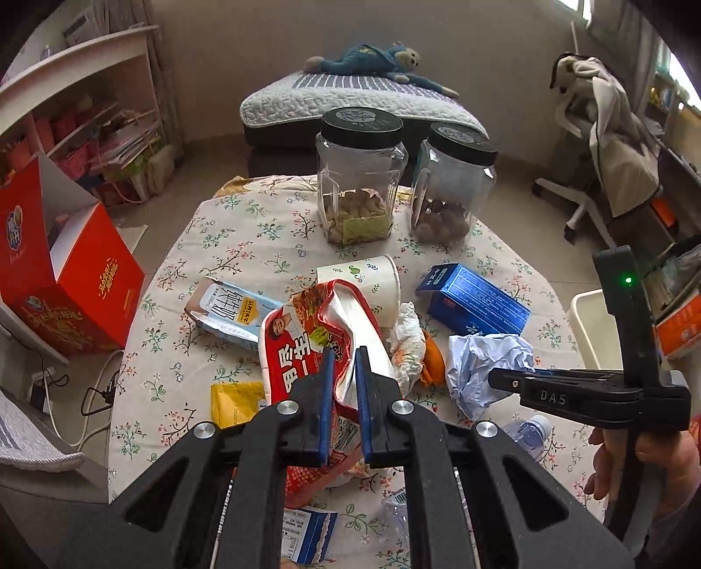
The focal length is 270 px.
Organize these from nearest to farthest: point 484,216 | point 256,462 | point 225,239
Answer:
point 256,462
point 225,239
point 484,216

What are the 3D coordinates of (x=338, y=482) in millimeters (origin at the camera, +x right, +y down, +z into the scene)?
(-6, 156, 178)

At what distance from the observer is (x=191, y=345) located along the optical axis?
10.33 inches

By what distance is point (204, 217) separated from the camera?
386mm

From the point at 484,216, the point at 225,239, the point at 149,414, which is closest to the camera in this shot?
the point at 149,414

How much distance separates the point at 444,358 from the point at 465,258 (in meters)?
0.160

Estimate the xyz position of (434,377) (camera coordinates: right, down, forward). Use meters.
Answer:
(0.087, 0.085, 0.244)

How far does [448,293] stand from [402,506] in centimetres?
21.2

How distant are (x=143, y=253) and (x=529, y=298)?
99.7cm

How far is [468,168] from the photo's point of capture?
26.9 cm

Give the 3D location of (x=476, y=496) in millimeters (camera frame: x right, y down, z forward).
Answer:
(36, 56, 51)

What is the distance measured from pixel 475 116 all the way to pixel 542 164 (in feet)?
1.748

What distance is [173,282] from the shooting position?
31.4 cm

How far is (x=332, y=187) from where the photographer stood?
11.66 inches

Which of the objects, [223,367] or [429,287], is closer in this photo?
[223,367]

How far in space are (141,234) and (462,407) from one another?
3.362ft

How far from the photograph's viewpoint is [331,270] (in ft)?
0.874

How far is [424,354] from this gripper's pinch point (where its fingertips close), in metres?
0.145

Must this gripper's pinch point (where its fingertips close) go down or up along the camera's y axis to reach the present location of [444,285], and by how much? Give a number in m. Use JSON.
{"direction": "up", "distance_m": 0.040}

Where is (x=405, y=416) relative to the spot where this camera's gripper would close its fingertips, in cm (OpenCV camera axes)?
(1.9, 0.4, -5.6)

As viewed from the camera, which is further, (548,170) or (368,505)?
(548,170)

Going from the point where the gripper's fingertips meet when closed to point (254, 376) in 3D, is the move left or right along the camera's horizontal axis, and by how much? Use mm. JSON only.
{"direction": "left", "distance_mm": 90}

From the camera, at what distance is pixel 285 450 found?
0.066 m

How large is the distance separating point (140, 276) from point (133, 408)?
56.2 cm

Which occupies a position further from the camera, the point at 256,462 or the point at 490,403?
the point at 490,403

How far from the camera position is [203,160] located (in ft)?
3.363

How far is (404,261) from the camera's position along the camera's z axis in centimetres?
34.7
